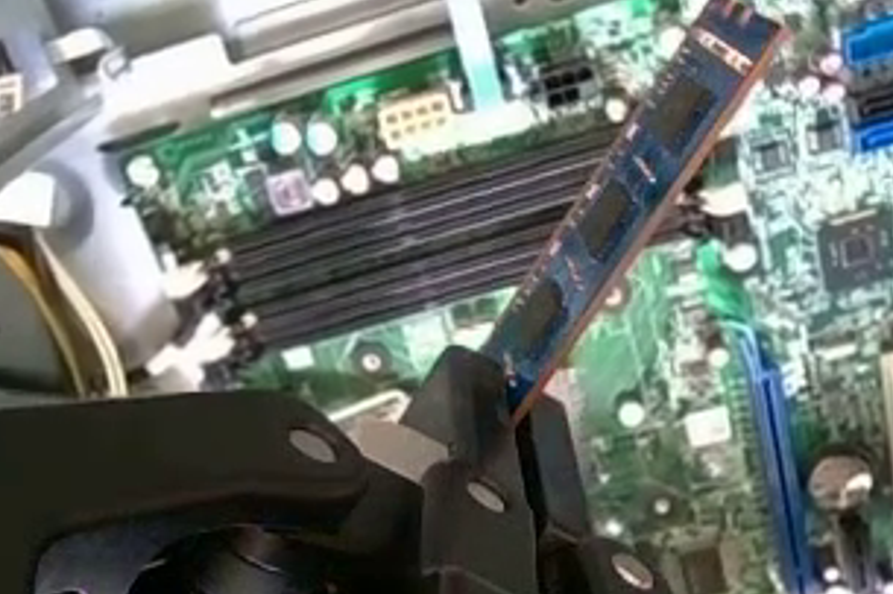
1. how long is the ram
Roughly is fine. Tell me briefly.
Around 0.05 metres, longest side.
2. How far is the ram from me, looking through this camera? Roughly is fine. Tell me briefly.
It's about 0.15 metres away.
